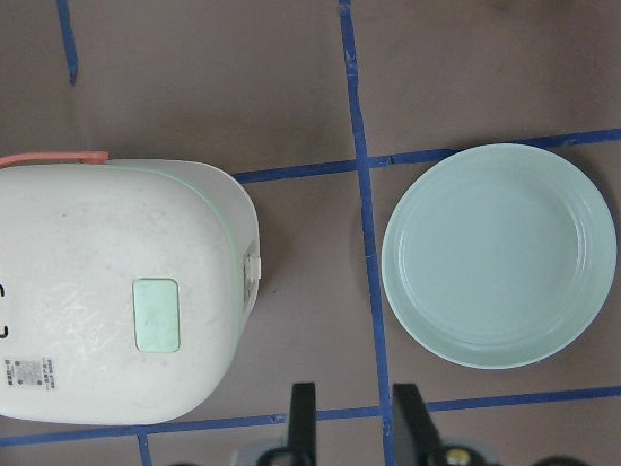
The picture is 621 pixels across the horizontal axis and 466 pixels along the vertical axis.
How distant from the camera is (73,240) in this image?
300 millimetres

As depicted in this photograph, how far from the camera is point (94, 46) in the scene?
1.518ft

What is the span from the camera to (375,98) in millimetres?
457

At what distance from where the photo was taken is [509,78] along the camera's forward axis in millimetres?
447

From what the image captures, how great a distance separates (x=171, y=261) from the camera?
300 millimetres

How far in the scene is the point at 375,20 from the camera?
44.5 centimetres

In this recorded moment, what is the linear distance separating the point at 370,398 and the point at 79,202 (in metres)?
0.336

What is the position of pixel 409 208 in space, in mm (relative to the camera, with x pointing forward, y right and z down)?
(456, 86, -22)

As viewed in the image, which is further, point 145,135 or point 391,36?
point 145,135

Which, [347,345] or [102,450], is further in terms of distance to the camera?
[102,450]

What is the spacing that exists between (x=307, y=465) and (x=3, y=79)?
0.493 metres

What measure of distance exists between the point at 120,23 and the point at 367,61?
218mm

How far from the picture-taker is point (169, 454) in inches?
21.05

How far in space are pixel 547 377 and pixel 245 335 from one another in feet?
0.947

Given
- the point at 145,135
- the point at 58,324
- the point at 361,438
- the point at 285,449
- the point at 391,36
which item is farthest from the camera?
the point at 361,438

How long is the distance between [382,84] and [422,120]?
0.047m

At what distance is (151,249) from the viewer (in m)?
0.299

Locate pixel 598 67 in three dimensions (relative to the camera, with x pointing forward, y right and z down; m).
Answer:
(0.441, 0.245, -0.141)

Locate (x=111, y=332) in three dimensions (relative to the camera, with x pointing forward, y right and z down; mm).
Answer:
(307, -116, 58)

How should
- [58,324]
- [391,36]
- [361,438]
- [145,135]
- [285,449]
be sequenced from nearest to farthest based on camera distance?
[285,449] → [58,324] → [391,36] → [145,135] → [361,438]

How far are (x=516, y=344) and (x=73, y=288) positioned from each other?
1.229 ft

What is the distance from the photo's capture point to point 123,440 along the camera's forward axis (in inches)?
21.06

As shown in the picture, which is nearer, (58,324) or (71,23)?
(58,324)
